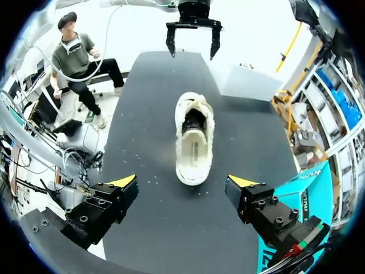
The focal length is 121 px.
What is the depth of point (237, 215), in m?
0.234
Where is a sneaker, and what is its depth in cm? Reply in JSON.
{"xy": [194, 140], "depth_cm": 29.5}
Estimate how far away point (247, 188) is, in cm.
6.9
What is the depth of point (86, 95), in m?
0.826
